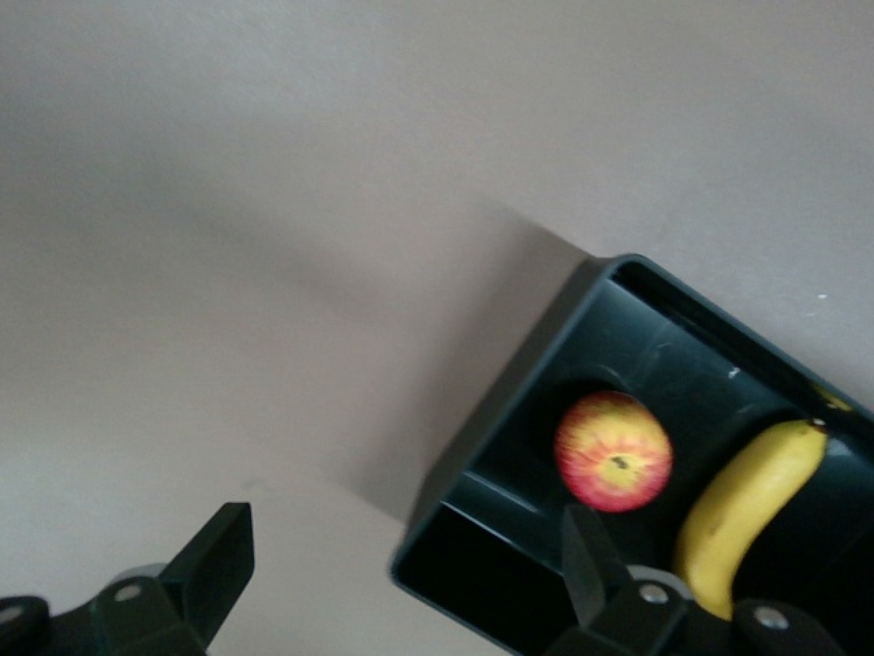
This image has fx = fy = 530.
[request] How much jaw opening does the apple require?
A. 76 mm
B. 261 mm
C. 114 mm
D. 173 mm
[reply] A
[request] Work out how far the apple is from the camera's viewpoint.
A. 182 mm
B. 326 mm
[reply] B
